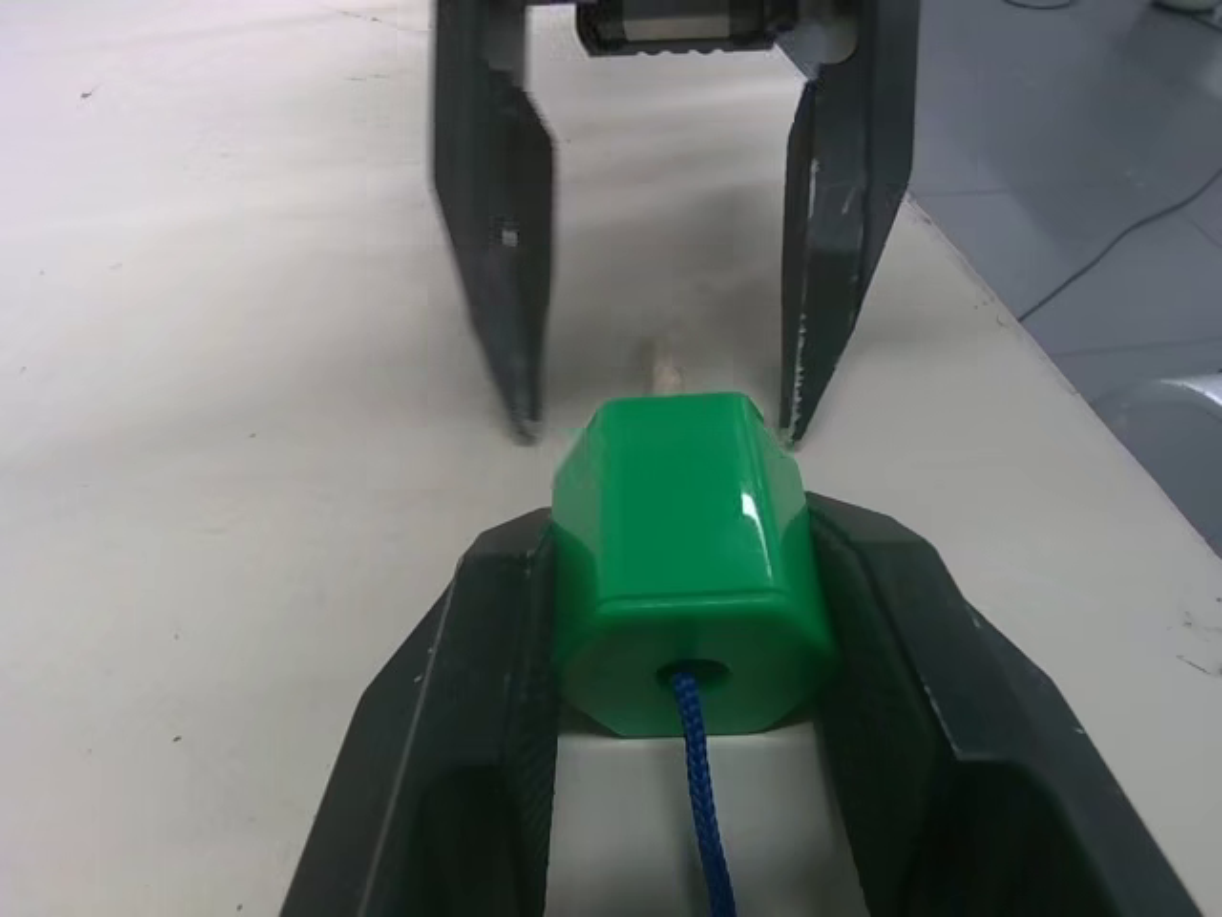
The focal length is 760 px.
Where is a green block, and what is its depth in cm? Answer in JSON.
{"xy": [688, 556], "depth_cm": 7.5}
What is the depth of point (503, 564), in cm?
7.6
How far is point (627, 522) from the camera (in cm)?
7.9
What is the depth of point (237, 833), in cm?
8.2
